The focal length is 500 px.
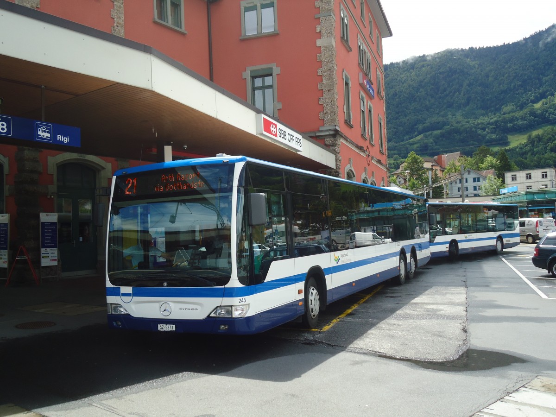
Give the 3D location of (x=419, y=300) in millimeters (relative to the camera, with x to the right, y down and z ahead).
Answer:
(3267, 2133, 11578)

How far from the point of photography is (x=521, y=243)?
38.7 meters

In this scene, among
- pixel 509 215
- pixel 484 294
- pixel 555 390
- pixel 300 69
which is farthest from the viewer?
pixel 509 215

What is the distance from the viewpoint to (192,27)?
21281 millimetres

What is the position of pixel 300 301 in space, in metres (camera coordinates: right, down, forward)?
(0.36, 1.51, 8.12)

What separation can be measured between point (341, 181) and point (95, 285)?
825 centimetres

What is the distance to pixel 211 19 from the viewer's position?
2255 centimetres

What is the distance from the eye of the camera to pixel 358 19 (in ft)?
91.4

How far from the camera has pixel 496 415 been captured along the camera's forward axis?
4.71 metres

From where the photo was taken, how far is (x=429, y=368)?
6.34 m

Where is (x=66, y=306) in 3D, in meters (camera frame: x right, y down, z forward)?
(-4.76, 2.19, 11.28)

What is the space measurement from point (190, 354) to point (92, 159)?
11614mm

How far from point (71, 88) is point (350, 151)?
16366 mm

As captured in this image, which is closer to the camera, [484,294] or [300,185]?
[300,185]

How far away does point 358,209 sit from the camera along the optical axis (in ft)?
37.7

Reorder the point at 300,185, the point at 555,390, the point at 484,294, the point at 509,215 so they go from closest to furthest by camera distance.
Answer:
the point at 555,390 < the point at 300,185 < the point at 484,294 < the point at 509,215

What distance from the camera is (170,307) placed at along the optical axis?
681 centimetres

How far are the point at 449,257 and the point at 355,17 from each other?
534 inches

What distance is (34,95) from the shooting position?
31.1 ft

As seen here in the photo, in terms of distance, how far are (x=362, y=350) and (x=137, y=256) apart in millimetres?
3480

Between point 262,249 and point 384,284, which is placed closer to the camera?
point 262,249

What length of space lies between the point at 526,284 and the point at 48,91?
13078 millimetres
